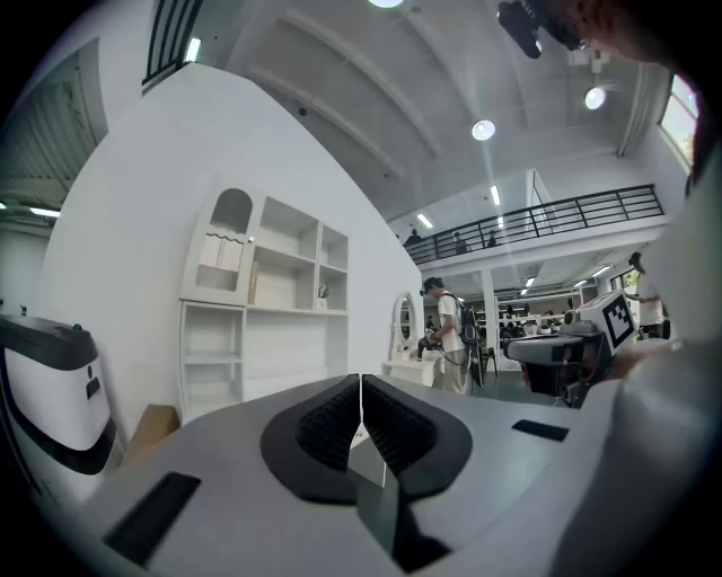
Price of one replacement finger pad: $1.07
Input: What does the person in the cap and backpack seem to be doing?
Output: They seem to be working with a handheld device near a small white table with a mirror.
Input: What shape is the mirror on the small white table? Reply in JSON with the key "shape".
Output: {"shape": "oval"}
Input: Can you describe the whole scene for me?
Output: This is a fisheye view inside a bright, high-ceilinged hall with white walls and an upper walkway behind a dark railing. A white shelving unit stands against the wall, and a person with a cap and backpack stands near a mirror on a small white table. Black gripper jaws fill the foreground, and another device with a black-and-white square marker is on the right.
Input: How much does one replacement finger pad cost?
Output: $1.07
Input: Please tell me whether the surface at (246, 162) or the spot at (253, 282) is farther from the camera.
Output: the surface at (246, 162)
